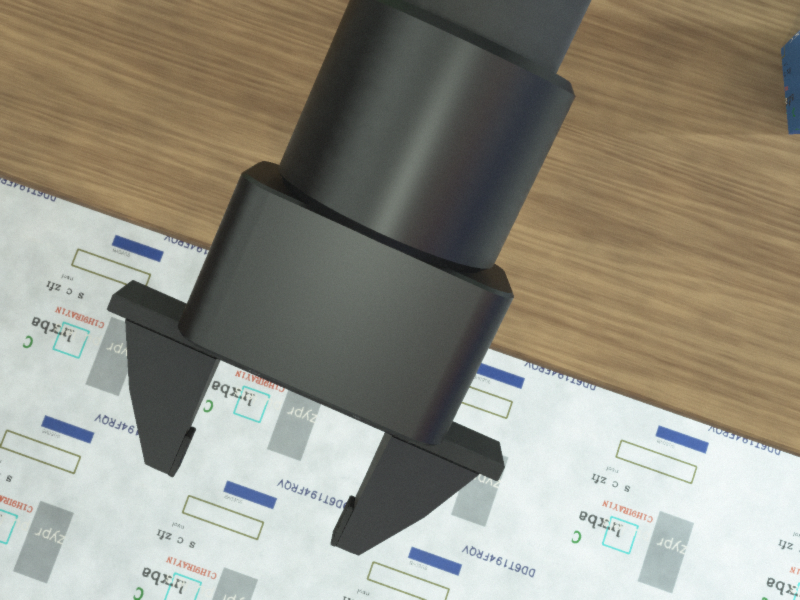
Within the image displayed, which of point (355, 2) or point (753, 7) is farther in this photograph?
point (753, 7)

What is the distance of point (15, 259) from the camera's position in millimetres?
1534

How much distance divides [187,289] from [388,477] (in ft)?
4.061

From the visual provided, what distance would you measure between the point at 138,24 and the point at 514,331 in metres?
0.349

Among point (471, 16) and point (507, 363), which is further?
point (507, 363)

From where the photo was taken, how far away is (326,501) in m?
1.494

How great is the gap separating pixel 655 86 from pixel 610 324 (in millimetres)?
176

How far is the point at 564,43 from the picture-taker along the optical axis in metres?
0.301

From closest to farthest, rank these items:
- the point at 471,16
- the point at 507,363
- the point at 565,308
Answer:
the point at 471,16 < the point at 565,308 < the point at 507,363

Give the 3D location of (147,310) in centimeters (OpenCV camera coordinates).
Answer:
(-7.8, 0.3, 32.1)

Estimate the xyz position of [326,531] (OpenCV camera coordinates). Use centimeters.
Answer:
(-10.5, 33.1, 148.9)

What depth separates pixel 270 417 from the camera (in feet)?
4.948

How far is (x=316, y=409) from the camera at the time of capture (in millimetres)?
1510

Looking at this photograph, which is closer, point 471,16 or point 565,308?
point 471,16

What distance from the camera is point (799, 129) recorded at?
0.733m

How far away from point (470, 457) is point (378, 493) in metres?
0.033

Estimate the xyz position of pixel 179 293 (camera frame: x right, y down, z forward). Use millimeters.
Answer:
(-323, -10, 1529)

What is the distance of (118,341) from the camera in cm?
152.0

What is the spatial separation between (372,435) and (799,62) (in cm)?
92.0

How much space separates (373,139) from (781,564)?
1.387 meters

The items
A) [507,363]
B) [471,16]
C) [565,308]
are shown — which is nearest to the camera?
[471,16]

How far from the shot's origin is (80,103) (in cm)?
74.6

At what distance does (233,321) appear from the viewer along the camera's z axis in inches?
12.00
